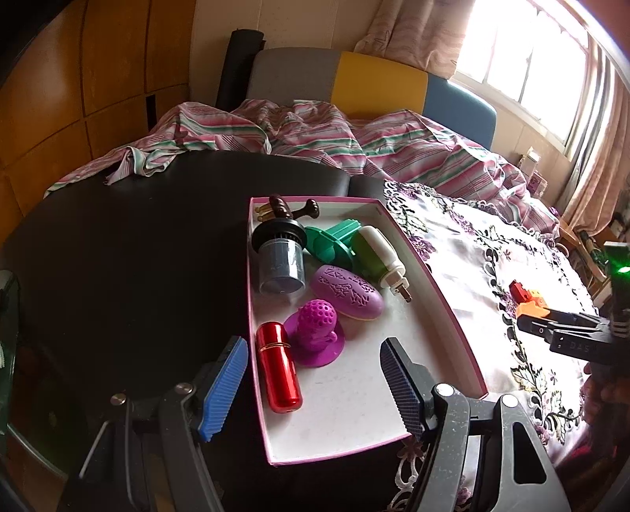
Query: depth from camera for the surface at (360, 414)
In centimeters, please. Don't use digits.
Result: seventeen centimetres
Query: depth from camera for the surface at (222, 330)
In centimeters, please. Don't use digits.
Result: twenty-one centimetres
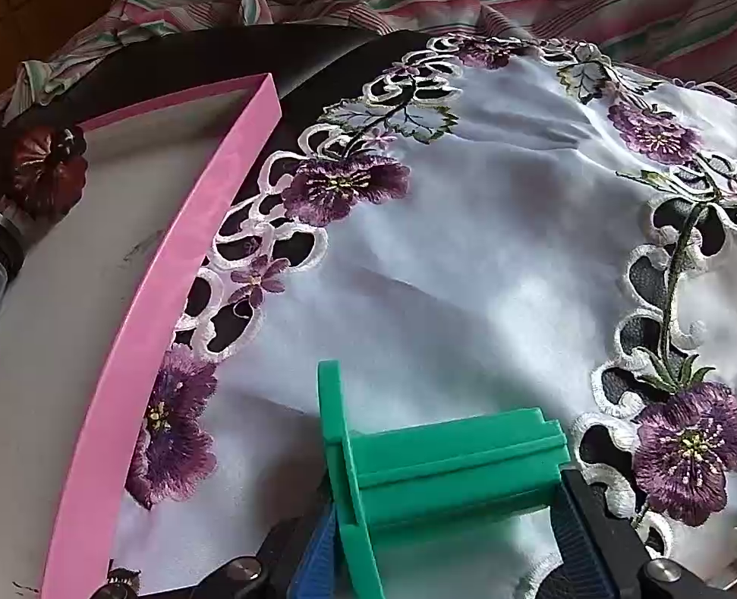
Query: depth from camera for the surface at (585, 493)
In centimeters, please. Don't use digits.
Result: nine centimetres
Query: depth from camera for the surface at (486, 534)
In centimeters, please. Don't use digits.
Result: twelve centimetres
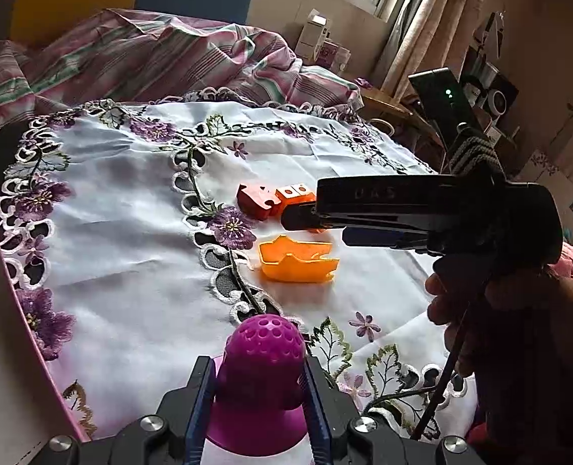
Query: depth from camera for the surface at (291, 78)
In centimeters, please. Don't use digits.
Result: sixty-one centimetres
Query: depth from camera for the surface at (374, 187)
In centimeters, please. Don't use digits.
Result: fifteen centimetres
